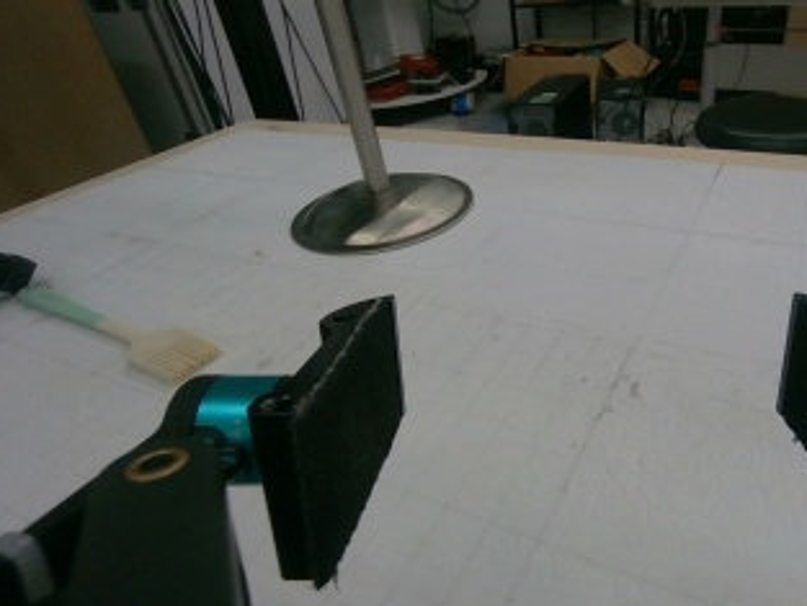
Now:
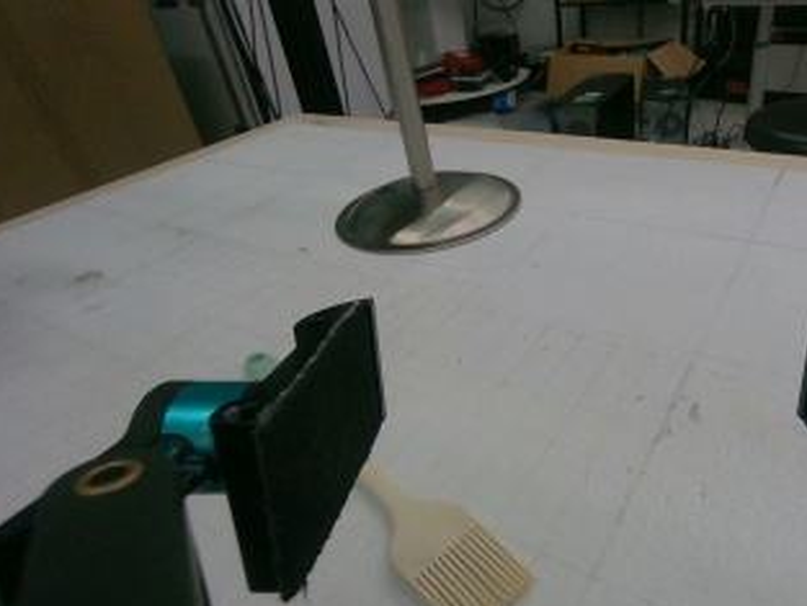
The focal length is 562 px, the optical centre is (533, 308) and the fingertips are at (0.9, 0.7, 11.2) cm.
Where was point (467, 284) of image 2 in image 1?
[422, 282]
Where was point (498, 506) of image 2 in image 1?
[452, 484]
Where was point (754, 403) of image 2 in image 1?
[689, 379]
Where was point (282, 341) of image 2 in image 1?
[241, 343]
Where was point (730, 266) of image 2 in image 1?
[671, 256]
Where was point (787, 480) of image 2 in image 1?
[716, 447]
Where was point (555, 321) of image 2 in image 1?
[505, 312]
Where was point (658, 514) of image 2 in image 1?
[599, 483]
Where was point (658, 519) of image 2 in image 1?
[599, 487]
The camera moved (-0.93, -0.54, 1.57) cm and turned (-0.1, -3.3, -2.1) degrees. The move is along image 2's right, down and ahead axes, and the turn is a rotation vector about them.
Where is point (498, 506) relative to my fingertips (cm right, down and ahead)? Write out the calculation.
In image 1: (452, 484)
Lens distortion: small
With the camera's turn undone = (452, 484) rotated by (0.1, 3.3, 2.1) degrees = (479, 479)
Parallax in y = 479 − 506 = -27 px
Pixels from centre = 479 − 308 = 171 px
Depth = (focal length × move down − pixels from centre × move ahead) ÷ parallax = (562 × (-0.54) − 171 × 1.57) ÷ (-27) = (-303.48 − 268.47) ÷ (-27) = -571.95 ÷ (-27) = 21.2 cm
Right of the camera = (x − centre x) × depth ÷ focal length = (498 − 533) × 21.2 ÷ 562 = -1.3 cm
Down from the camera = (y − centre y) × depth ÷ focal length = (506 − 308) × 21.2 ÷ 562 = 7.5 cm
Offset = (right, down, depth) − fingertips = (-1.3, 7.5, 21.2) − (0.9, 0.7, 11.2) = (-2.2, 6.8, 10.0) cm
Would the fingertips close on that exact spot? no
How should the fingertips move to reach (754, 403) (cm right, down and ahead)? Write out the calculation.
In image 1: (689, 379)
Lens distortion: small
With the camera's turn undone = (689, 379) rotated by (0.1, 3.3, 2.1) degrees = (722, 386)
Parallax in x = 722 − 754 = -32 px
Pixels from centre = 722 − 533 = 189 px
Depth = (focal length × move right − pixels from centre × move ahead) ÷ parallax = (562 × (-0.93) − 189 × 1.57) ÷ (-32) = (-522.66 − 296.73) ÷ (-32) = -819.39 ÷ (-32) = 25.6 cm
Right of the camera = (x − centre x) × depth ÷ focal length = (754 − 533) × 25.6 ÷ 562 = 10.1 cm
Down from the camera = (y − centre y) × depth ÷ focal length = (403 − 308) × 25.6 ÷ 562 = 4.3 cm
Offset = (right, down, depth) − fingertips = (10.1, 4.3, 25.6) − (0.9, 0.7, 11.2) = (9.2, 3.6, 14.4) cm
Would the fingertips close on that exact spot? no
